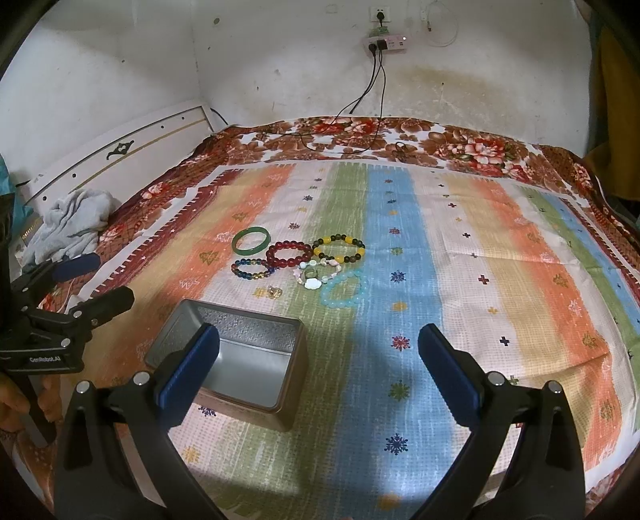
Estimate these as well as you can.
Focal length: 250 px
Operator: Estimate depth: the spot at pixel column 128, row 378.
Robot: Roughly 21.7 centimeters.
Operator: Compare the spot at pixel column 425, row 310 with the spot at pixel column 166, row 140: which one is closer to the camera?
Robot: The spot at pixel column 425, row 310.
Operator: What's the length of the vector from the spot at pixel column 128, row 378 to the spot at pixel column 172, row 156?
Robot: Roughly 102.0 centimeters.
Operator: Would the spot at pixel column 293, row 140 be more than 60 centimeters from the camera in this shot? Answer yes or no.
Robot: Yes.
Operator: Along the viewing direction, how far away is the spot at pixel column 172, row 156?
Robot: Roughly 90.3 centimeters.
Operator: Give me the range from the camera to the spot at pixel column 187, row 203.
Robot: Roughly 60.6 centimeters.
